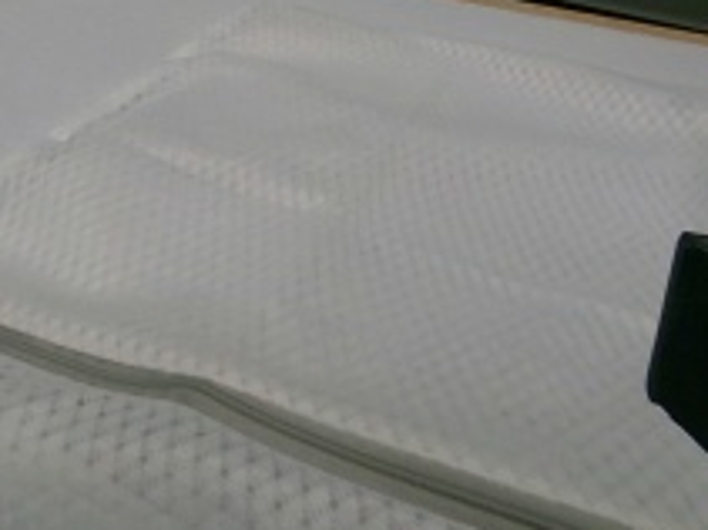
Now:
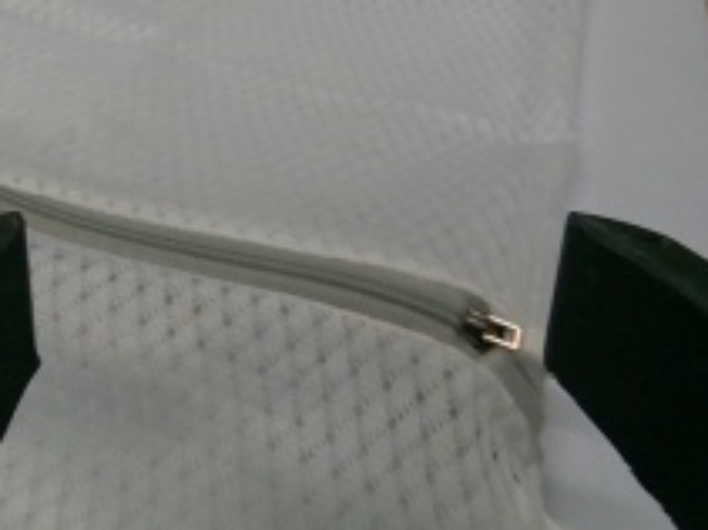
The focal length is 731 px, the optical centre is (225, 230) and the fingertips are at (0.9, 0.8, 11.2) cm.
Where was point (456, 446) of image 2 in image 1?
out of view
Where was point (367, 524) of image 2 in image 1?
out of view
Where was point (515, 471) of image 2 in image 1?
out of view
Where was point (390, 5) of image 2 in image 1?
[553, 184]
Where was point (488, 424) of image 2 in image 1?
out of view
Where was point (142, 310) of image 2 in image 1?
out of view
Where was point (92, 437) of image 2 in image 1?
out of view
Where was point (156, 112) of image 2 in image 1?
[336, 294]
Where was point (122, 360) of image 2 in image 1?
out of view
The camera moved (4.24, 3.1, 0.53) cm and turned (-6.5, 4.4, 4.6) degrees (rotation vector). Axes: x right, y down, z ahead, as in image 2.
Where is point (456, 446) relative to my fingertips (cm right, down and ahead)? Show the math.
Match in image 1: out of view, so can't triangulate
Estimated depth ≈ 13.8 cm
Right of the camera = (x - centre x) · depth / focal length = (456 - 225) · 13.8 / 731 = 4.4 cm
Down from the camera = (y - centre y) · depth / focal length = (446 - 230) · 13.8 / 731 = 4.1 cm
From the fingertips = (right, down, depth) - fingertips = (4.4, 4.1, 13.8) - (0.9, 0.8, 11.2) = (3.5, 3.3, 2.6) cm
Is that point where the fingertips would close? no
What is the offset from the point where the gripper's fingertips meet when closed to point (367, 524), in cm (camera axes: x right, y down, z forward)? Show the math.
Match in image 1: out of view, so can't triangulate
Estimated depth ≈ 13.5 cm
Right of the camera = (x - centre x) · depth / focal length = (367 - 225) · 13.5 / 731 = 2.6 cm
Down from the camera = (y - centre y) · depth / focal length = (524 - 230) · 13.5 / 731 = 5.4 cm
From the fingertips = (right, down, depth) - fingertips = (2.6, 5.4, 13.5) - (0.9, 0.8, 11.2) = (1.7, 4.6, 2.3) cm
Is that point where the fingertips would close? no
